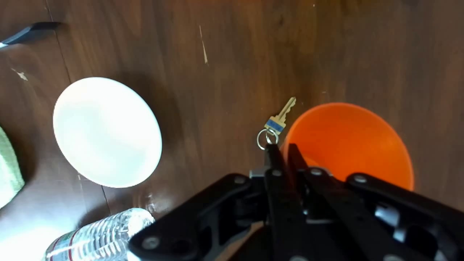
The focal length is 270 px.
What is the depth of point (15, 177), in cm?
37.9
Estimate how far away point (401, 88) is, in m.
0.281
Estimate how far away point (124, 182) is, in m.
0.335
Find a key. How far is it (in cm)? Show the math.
Pixel: (276, 124)
Endpoints: (272, 129), (294, 96)
Size in the image = √((294 − 272)² + (129 − 96)²) = 40 px
Actual size ≈ 4.5 cm
Distance from the camera = focal length × actual size / size in the image = 270 × 4.5 / 40 = 30.4 cm
